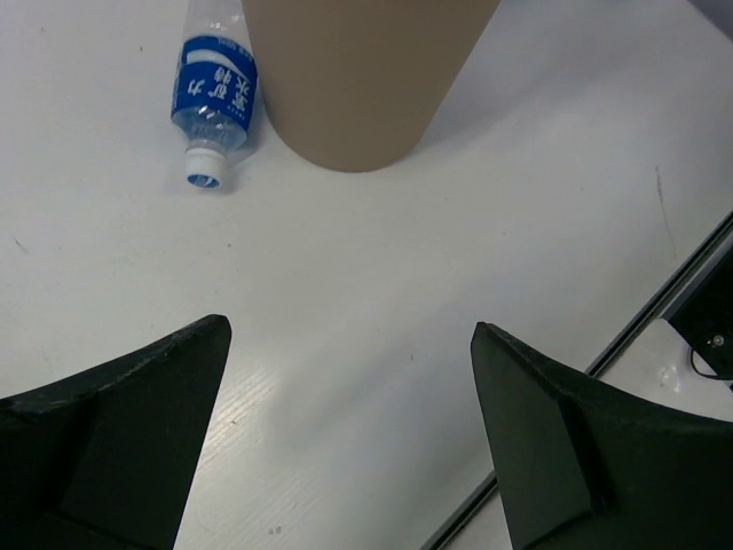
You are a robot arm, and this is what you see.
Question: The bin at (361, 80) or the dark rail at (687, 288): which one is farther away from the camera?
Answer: The dark rail, by depth.

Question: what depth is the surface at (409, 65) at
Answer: It's about 270 millimeters away.

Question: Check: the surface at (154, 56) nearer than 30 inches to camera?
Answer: Yep.

